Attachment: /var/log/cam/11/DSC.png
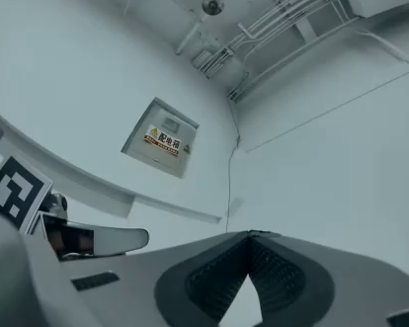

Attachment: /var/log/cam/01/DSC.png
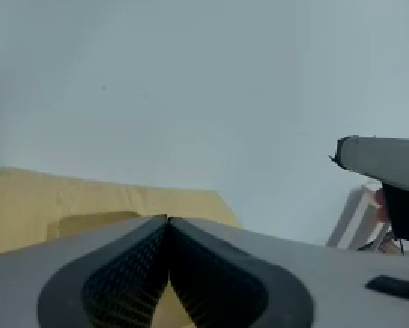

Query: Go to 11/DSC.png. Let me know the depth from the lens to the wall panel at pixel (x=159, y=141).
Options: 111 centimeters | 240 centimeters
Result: 111 centimeters
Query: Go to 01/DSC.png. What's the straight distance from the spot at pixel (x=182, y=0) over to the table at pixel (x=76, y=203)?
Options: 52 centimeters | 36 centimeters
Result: 52 centimeters
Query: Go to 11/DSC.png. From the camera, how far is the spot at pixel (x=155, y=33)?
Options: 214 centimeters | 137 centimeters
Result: 137 centimeters
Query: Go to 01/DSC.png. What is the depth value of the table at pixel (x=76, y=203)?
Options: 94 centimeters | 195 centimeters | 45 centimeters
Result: 45 centimeters
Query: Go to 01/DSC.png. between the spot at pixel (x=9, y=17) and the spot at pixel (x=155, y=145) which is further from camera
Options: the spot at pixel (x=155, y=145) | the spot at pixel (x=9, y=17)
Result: the spot at pixel (x=155, y=145)
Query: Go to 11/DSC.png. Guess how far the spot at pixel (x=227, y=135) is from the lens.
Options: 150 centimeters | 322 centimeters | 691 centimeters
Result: 150 centimeters
